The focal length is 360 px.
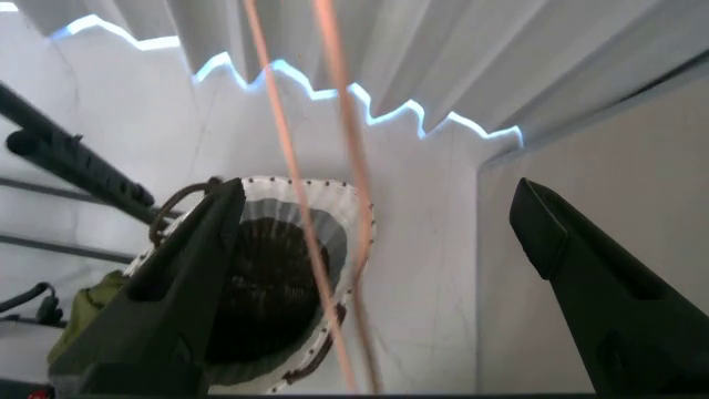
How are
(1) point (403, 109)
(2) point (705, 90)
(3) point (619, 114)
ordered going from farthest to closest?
(1) point (403, 109)
(3) point (619, 114)
(2) point (705, 90)

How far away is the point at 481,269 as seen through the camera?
1.148m

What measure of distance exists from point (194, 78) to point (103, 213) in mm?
479

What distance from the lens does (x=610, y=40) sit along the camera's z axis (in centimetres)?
80.8

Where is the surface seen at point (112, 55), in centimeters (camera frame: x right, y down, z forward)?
(-72.3, -44.1, 107.8)

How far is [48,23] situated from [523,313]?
1564mm

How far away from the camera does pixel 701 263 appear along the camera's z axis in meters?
0.615

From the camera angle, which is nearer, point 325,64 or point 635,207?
point 635,207

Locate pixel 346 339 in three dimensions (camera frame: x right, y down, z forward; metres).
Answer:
(-0.013, 0.396, 1.026)

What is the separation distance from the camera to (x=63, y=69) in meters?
1.043

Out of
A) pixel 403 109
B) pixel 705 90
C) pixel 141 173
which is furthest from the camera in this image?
pixel 403 109

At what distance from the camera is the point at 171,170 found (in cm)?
104.3

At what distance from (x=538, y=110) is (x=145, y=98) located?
3.995 ft

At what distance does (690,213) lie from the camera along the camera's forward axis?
647 mm

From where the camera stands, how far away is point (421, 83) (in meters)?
1.029

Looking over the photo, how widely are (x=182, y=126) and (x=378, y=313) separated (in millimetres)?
810

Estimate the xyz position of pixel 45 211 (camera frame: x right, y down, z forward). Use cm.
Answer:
(-81.7, 2.6, 95.2)

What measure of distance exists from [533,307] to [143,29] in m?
1.348

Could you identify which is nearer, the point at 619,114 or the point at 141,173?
the point at 619,114

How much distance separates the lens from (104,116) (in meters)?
1.038

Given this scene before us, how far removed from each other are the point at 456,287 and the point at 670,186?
61.0 cm

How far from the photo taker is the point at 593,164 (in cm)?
86.2

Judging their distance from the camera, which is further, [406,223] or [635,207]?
[406,223]
